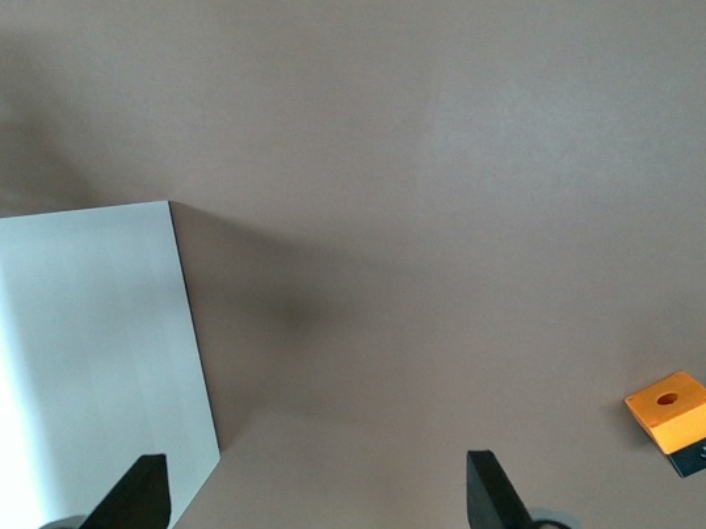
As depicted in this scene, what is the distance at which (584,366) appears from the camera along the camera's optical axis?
1.924 ft

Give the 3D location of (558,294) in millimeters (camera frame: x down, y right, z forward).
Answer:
(34, 234, 577)

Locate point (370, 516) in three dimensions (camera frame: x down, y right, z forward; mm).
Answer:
(335, 24, 664)

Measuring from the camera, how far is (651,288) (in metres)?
0.56

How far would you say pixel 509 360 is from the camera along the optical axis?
0.60 metres

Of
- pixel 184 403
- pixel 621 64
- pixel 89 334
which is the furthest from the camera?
pixel 184 403

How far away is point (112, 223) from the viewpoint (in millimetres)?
501

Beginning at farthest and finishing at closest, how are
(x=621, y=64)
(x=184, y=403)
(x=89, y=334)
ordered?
(x=184, y=403), (x=621, y=64), (x=89, y=334)

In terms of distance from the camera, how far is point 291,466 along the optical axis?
667mm

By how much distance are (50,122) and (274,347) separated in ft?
1.29

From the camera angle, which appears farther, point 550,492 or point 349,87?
point 550,492

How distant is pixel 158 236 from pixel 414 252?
29.7 centimetres

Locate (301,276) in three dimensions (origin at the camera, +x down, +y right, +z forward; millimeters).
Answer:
(14, -63, 617)

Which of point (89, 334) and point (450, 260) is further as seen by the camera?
point (450, 260)

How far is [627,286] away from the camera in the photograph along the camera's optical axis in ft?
1.85

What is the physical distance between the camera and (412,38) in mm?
550

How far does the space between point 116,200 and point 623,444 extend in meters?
0.69

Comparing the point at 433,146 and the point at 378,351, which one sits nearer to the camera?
the point at 433,146

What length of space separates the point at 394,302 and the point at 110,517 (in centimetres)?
50.3

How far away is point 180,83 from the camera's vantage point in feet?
1.96

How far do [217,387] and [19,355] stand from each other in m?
0.31

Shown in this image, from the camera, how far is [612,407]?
590 millimetres

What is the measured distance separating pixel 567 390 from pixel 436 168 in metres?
0.30
